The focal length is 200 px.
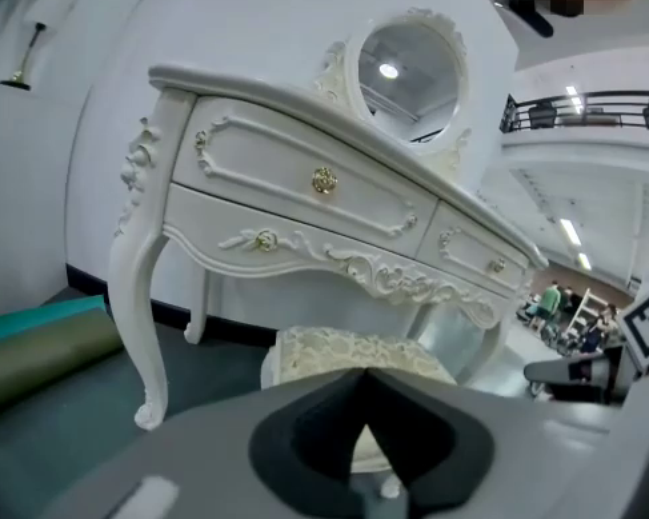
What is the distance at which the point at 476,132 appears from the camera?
619 mm

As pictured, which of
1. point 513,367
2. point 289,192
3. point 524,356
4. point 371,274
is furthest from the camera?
point 524,356

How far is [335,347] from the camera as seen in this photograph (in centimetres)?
32.6

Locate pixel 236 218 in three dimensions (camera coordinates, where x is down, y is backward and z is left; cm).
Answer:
(-5.1, -24.5, 11.0)

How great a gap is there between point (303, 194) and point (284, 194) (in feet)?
0.077

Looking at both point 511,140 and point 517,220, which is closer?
point 511,140

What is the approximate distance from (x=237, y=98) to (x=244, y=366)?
0.784 m

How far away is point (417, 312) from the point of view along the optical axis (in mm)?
835

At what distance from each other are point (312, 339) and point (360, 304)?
519 millimetres

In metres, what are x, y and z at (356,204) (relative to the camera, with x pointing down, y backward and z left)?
(-0.079, -0.280, -0.044)

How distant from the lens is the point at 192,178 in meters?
0.228

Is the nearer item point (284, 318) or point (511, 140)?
point (284, 318)

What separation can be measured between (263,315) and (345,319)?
1.118 ft

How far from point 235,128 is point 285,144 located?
0.208 feet

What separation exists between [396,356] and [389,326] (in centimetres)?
58.3

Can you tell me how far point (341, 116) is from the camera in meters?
0.216

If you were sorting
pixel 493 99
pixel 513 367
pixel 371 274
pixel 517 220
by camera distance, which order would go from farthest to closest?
pixel 517 220
pixel 513 367
pixel 493 99
pixel 371 274

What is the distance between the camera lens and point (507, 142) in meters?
2.025

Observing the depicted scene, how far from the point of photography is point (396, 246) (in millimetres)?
317

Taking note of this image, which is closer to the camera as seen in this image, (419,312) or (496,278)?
(496,278)

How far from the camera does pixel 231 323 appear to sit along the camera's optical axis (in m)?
0.764

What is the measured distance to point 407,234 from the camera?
12.32 inches

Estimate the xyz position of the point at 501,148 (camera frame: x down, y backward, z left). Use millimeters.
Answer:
(-1798, -2164, -2672)
